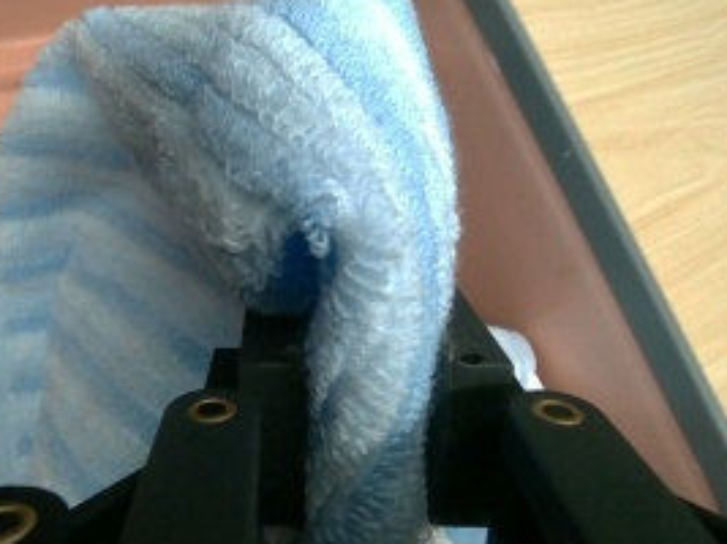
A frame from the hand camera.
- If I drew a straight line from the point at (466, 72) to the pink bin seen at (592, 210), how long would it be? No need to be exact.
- 59mm
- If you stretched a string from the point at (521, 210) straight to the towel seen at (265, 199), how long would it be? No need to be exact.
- 131mm
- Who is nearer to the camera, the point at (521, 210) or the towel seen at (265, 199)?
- the towel seen at (265, 199)
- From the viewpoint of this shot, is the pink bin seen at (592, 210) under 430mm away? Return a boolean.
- true
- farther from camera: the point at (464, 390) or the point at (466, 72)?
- the point at (466, 72)
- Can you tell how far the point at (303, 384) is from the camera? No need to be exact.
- 80mm
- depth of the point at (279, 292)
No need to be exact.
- 88mm
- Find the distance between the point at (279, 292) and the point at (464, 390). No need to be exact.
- 30mm
